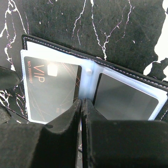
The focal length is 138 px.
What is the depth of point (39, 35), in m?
0.141
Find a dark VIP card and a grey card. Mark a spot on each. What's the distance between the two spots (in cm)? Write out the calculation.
Dark VIP card: pixel (52, 91), depth ≈ 14.8 cm
Grey card: pixel (128, 98), depth ≈ 11.8 cm
Gap in the image plane ≈ 7.3 cm
Depth gap = 14.8 − 11.8 = 3.0 cm
Distance = √(gap in the image plane² + depth gap²) = √(7.3² + 3.0²) = 7.9 cm
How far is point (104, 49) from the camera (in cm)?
11.8
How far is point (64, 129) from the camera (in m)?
0.067
